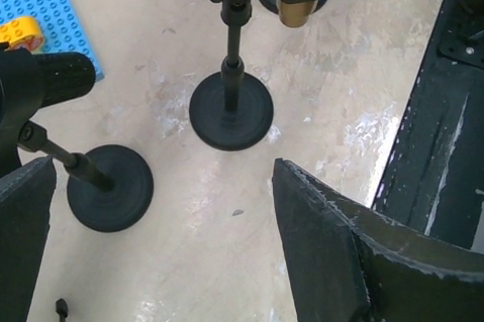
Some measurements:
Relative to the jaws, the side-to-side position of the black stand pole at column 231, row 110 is seven centimetres to the right.
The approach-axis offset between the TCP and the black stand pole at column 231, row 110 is twenty-eight centimetres.
